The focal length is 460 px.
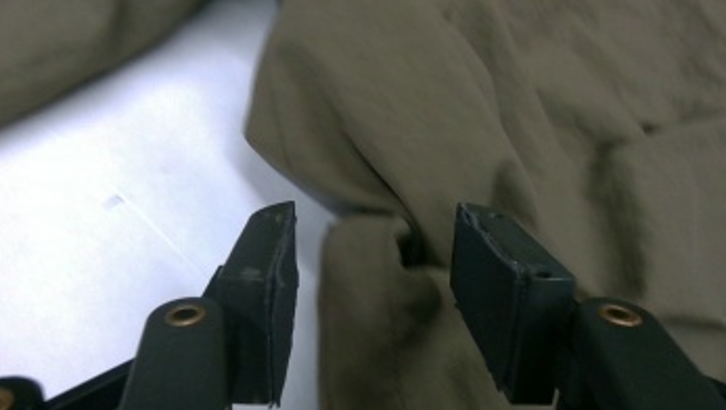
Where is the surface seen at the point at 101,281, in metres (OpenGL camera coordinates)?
(-0.080, -0.023, -0.133)

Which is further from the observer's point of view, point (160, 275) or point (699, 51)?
point (699, 51)

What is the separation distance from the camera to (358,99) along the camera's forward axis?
140mm

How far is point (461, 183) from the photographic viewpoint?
143 mm

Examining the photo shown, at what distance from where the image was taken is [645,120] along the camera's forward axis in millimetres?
214

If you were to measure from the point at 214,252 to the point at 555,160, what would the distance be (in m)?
0.138

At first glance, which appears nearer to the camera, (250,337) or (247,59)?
(250,337)

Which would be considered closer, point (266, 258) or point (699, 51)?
point (266, 258)

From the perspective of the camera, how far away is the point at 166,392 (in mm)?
53

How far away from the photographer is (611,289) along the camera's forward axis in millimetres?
174

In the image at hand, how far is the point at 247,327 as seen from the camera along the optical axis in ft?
0.233

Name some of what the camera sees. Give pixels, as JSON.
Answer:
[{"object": "cloth", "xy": [398, 308]}]

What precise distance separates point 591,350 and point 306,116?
105 mm

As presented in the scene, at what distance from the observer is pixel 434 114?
0.147 meters

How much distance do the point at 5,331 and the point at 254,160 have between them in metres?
0.090

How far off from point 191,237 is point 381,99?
76 mm

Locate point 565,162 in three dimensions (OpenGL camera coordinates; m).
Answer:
(0.083, 0.018, -0.192)

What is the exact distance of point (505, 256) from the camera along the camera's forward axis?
79mm
